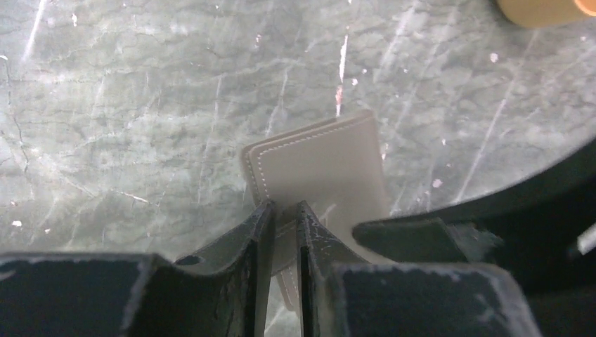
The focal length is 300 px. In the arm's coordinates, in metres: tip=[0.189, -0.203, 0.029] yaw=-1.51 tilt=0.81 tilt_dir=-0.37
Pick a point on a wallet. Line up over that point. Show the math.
Wallet: pixel (315, 164)
Going straight down, the gripper lands at: (272, 197)
Error right in the image ≈ 0.026 m
Error up in the image ≈ 0.016 m
Image right, in the arm's axes = (cos(yaw), sin(yaw)) = (cos(-1.51), sin(-1.51)) = (0.061, -0.998)
Image up, in the arm's axes = (-sin(yaw), cos(yaw)) = (0.998, 0.061)
Move = error right · image right + error up · image up = 0.026 · (0.061, -0.998) + 0.016 · (0.998, 0.061) = (0.018, -0.025) m
Goal = tip + move = (0.189, -0.203) + (0.018, -0.025) = (0.207, -0.228) m
Distance to move = √(0.018² + (-0.025)²) = 0.031 m
Lined up before the move (within 0.02 m)? 0.031 ≥ 0.02, so no
